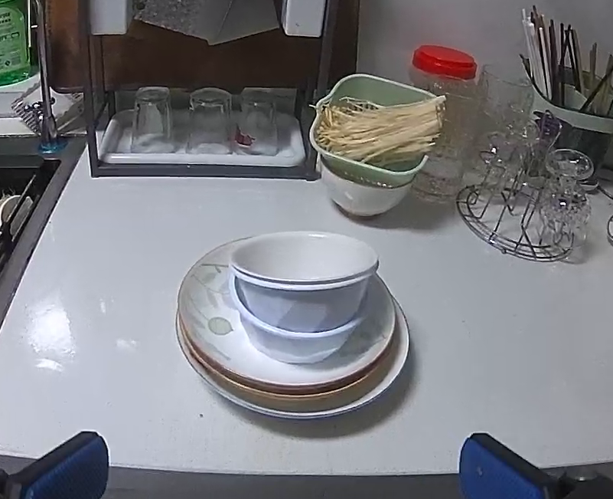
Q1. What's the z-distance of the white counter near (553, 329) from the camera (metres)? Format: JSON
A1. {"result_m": 0.585}

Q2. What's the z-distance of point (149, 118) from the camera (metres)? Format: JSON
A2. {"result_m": 0.743}

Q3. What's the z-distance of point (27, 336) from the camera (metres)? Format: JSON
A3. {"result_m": 0.486}

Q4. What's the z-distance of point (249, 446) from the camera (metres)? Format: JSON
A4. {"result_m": 0.427}

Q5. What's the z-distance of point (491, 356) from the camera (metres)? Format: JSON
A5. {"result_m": 0.541}

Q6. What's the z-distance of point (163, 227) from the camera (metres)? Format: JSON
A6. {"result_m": 0.639}

